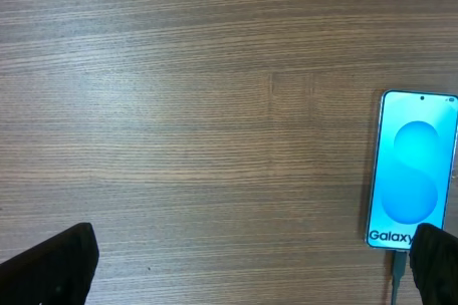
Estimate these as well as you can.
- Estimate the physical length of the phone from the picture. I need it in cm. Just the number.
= 14.4
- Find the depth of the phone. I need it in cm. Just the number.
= 28.6
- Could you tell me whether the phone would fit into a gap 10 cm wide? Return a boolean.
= true
